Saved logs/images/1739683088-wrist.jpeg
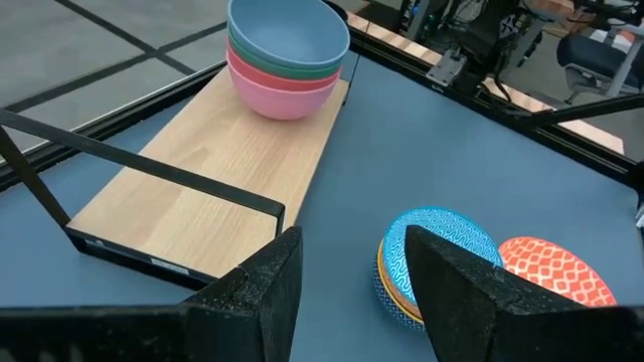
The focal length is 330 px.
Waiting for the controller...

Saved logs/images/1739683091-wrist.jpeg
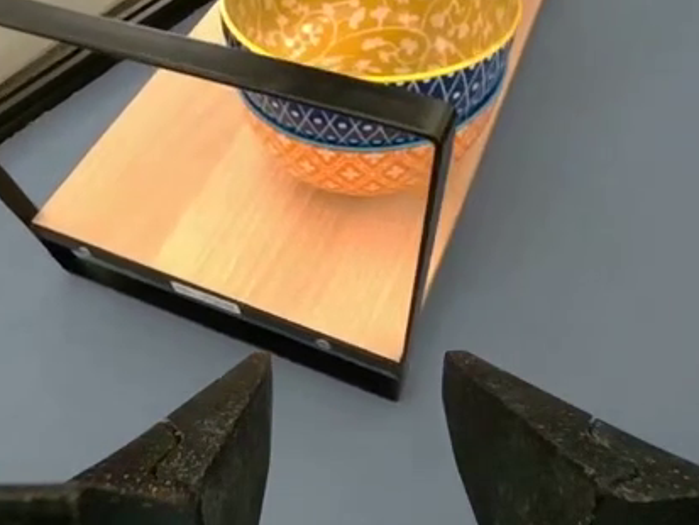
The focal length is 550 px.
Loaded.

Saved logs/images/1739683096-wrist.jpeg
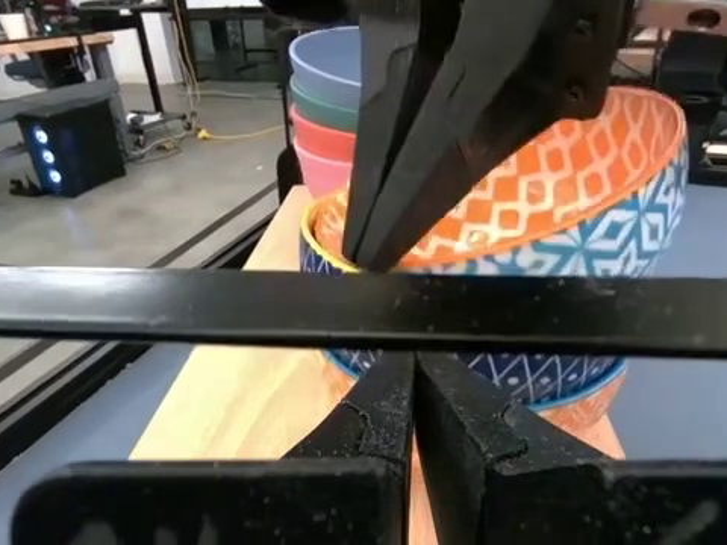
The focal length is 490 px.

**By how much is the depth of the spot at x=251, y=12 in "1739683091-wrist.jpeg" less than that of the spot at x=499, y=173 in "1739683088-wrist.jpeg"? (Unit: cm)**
36

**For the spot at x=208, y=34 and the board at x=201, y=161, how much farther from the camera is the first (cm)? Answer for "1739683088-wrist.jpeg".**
222

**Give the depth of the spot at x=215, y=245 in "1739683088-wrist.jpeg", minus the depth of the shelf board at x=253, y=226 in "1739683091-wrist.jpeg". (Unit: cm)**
5

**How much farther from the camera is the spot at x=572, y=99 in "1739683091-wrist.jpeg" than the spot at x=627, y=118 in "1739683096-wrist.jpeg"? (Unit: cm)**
22

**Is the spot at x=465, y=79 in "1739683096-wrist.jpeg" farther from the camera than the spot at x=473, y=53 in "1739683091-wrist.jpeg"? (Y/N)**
N

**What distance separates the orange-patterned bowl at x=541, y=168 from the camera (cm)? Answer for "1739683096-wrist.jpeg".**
18

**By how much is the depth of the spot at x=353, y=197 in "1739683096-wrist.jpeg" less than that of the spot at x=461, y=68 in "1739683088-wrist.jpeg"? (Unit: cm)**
54

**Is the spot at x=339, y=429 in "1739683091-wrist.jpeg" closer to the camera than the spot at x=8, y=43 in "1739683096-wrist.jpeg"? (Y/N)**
Y

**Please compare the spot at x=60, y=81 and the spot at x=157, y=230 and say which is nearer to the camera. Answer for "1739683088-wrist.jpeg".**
spot at x=157, y=230

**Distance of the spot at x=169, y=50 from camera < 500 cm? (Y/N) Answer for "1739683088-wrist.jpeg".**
Y

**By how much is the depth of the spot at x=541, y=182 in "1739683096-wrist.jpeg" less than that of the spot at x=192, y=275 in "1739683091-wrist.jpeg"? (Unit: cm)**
6

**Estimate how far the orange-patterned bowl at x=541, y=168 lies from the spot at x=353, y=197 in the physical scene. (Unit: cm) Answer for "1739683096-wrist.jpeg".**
9

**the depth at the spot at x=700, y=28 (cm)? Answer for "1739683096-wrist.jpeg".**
13

